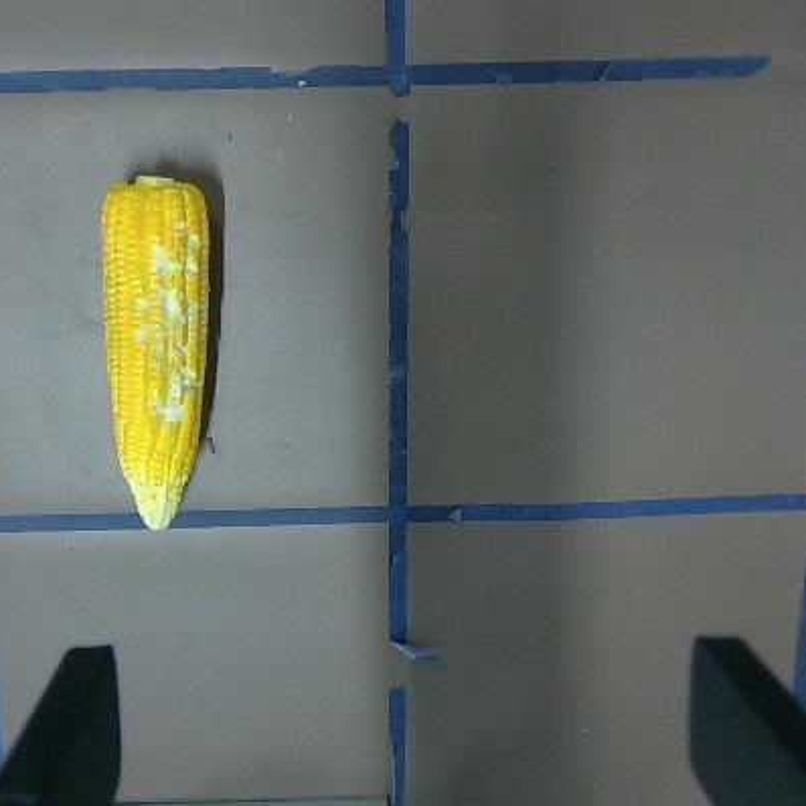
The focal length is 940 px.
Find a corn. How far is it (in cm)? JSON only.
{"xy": [152, 217], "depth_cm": 43.3}
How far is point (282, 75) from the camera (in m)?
0.459
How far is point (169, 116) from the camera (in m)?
0.463
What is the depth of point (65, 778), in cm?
11.8
